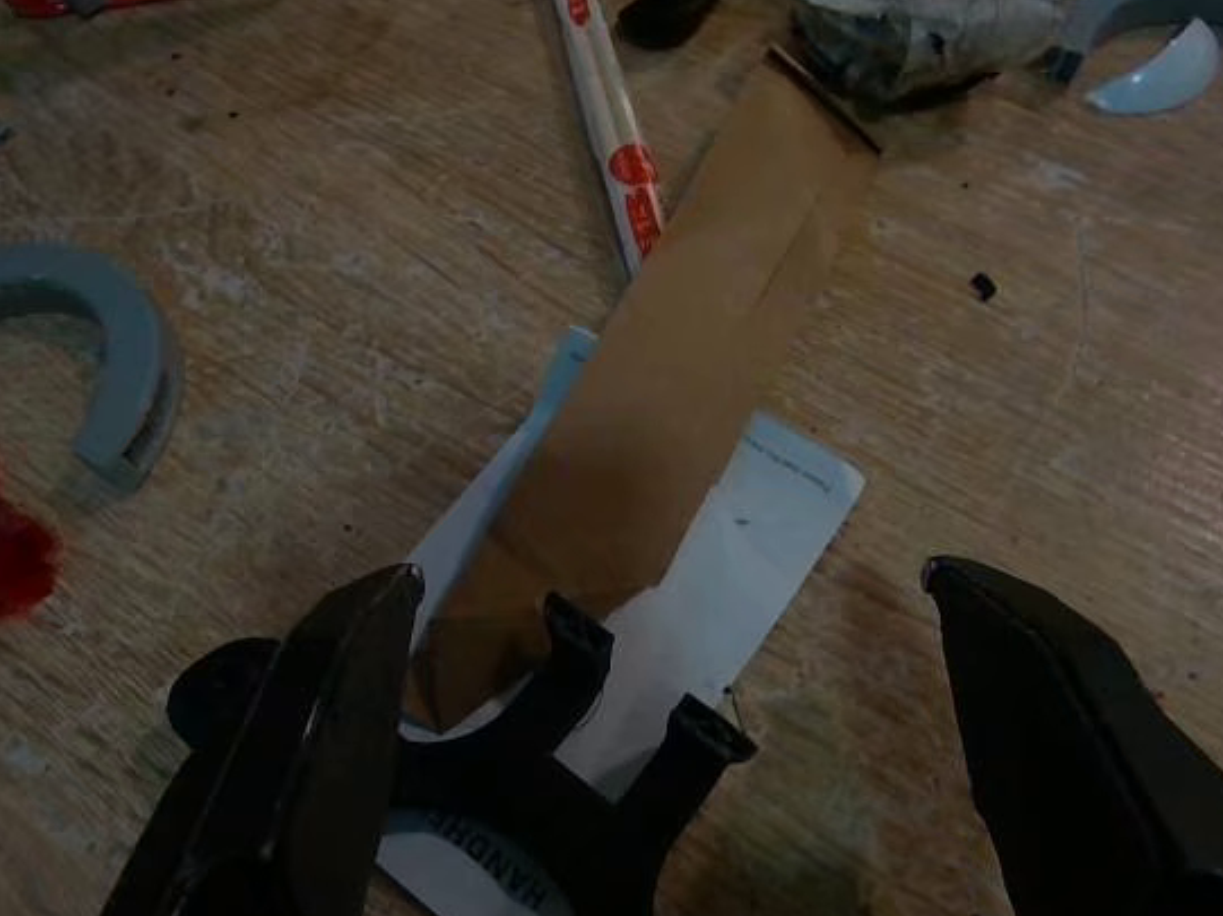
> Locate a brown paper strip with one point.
(652, 403)
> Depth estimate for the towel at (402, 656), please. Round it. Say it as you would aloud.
No towel in view.
